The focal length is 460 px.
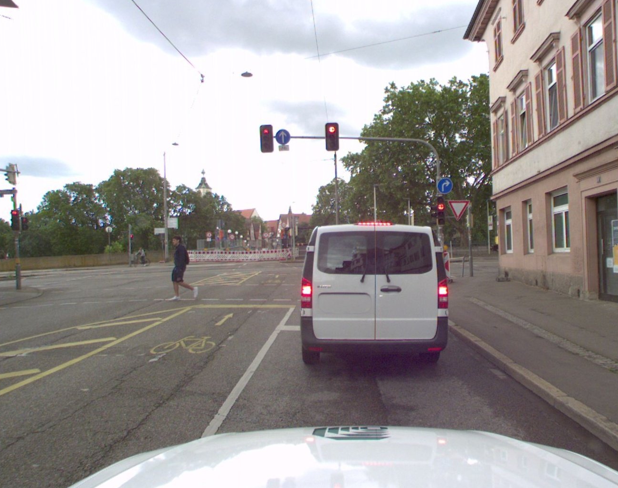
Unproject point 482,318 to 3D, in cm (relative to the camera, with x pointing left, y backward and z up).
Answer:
(-349, -891, -147)

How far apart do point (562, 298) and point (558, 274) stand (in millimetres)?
1357

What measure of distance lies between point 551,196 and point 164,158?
136 ft

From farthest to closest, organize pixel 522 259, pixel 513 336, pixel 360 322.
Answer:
pixel 522 259, pixel 513 336, pixel 360 322

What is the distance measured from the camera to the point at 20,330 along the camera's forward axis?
968 cm

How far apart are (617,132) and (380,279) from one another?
7.35 meters

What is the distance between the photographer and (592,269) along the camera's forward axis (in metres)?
10.8

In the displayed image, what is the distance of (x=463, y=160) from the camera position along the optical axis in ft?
140

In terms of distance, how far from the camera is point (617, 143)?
9.29 m

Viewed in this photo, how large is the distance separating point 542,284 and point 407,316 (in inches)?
407

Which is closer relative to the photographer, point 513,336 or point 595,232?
point 513,336

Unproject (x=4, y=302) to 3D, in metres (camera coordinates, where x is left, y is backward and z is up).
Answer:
(9.78, -15.77, -1.90)

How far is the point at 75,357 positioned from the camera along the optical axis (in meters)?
6.85

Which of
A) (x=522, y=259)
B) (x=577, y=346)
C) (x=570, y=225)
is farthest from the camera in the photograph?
(x=522, y=259)

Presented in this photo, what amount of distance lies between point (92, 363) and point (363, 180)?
127ft

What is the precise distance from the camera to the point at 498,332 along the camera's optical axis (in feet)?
24.6

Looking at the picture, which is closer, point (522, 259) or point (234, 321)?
point (234, 321)

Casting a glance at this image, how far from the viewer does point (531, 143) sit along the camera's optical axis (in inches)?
564

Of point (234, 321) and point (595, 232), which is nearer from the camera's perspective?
point (234, 321)

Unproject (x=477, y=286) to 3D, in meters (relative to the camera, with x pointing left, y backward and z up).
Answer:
(-5.80, -15.23, -1.44)

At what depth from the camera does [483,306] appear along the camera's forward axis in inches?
424

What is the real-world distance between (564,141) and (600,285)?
3951 mm

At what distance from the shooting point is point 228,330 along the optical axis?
8.75m
